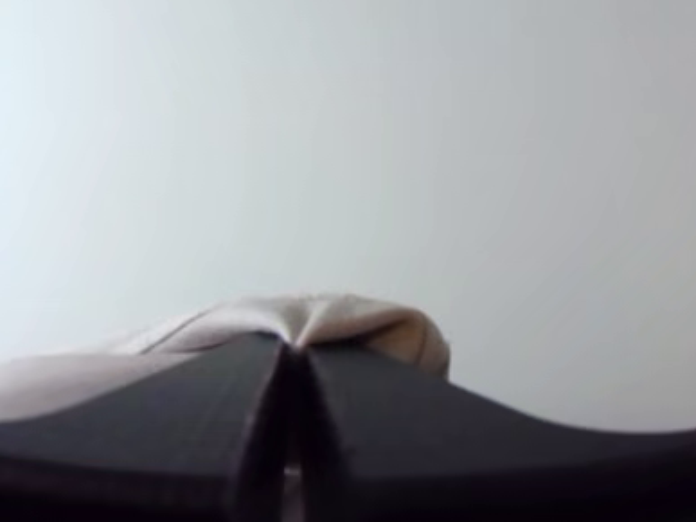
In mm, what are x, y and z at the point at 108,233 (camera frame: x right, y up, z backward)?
(-312, 32, -770)

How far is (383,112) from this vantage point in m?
0.641

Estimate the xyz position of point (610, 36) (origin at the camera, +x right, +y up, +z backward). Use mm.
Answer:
(272, 218, -559)

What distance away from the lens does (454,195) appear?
639 mm

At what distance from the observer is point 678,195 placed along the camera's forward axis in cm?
57.3

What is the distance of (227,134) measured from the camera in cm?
69.6

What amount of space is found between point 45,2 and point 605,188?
76.8 centimetres

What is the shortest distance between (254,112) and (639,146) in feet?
1.388

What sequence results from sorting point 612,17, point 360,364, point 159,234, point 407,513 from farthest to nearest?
point 159,234
point 612,17
point 360,364
point 407,513

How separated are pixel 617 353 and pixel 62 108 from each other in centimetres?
76.2

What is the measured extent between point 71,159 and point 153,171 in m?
0.142

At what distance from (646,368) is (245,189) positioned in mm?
497

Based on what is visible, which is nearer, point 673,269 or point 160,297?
point 673,269

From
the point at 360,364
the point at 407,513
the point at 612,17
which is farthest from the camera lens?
the point at 612,17

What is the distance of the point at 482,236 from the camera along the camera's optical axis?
0.639 m

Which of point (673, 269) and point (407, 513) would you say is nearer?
point (407, 513)

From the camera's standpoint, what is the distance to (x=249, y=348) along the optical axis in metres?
0.089

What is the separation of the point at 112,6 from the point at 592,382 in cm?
74.4

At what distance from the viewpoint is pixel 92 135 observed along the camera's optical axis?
753 millimetres

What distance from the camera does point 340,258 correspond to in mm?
685

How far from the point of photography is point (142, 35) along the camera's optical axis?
708 millimetres

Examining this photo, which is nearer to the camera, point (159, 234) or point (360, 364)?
point (360, 364)

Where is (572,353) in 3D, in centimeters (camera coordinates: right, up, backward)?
(24.4, -10.5, -63.8)
